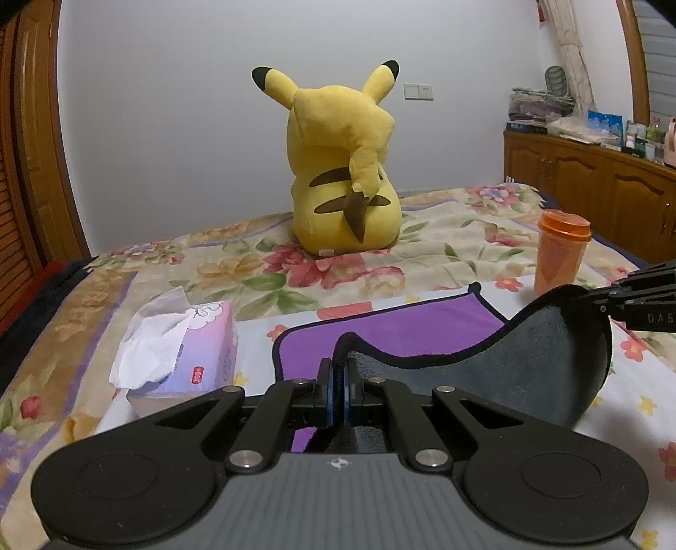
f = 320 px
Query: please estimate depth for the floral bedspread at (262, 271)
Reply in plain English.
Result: Around 24.6 inches.
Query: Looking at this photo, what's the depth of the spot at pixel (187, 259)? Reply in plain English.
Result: It's about 27.4 inches away.
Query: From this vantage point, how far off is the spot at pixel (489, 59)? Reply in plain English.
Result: Roughly 52.8 inches from the viewpoint.
